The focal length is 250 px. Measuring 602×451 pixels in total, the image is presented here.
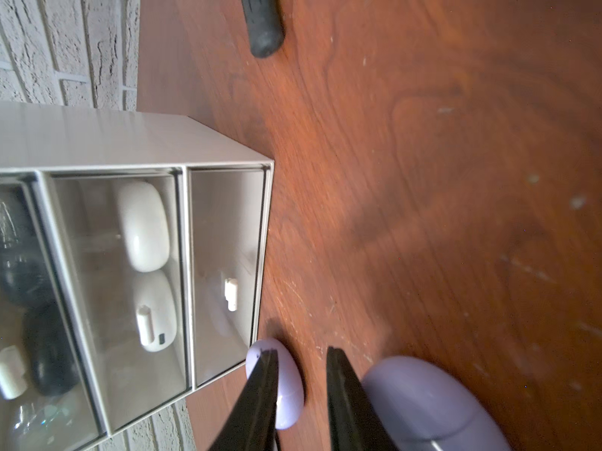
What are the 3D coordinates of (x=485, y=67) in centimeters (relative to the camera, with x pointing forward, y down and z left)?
(6.3, -3.7, -4.7)

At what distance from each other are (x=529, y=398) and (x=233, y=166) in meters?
0.134

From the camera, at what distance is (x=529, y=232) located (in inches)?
2.40

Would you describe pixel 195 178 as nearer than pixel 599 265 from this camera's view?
No

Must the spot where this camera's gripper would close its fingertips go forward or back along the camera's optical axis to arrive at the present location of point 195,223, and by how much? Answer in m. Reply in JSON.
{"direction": "forward", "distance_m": 0.036}

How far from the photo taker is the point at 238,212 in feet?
0.479

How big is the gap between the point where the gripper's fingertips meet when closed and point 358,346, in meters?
0.028

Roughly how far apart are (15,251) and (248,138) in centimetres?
11.6

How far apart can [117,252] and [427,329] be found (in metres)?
0.137

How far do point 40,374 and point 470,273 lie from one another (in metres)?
0.179

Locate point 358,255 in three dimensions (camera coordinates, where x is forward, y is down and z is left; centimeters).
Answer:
(10.5, 1.1, -2.3)

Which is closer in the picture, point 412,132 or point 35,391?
point 412,132

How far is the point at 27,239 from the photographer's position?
0.096 metres

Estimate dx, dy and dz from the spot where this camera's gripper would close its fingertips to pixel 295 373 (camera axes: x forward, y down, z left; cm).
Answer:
(5.0, 2.9, 0.5)

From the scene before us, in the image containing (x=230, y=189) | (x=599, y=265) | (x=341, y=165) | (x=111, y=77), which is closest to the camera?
(x=599, y=265)

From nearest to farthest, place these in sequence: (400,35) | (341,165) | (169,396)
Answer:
(400,35), (341,165), (169,396)

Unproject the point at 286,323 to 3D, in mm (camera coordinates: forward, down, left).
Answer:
(158, 56, 9)

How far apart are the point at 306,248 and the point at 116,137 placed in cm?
11.6

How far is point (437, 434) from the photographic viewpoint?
2.72 inches

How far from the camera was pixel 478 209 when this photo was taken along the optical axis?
69 millimetres

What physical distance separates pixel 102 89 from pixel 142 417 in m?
0.533

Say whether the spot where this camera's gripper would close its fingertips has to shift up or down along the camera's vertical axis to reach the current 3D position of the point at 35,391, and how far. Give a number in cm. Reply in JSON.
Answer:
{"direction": "down", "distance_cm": 2.1}

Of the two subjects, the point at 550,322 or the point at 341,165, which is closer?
the point at 550,322

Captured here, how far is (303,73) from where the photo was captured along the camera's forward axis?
115 mm

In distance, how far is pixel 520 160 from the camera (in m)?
0.060

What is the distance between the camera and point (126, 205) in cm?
11.9

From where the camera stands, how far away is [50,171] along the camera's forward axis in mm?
91
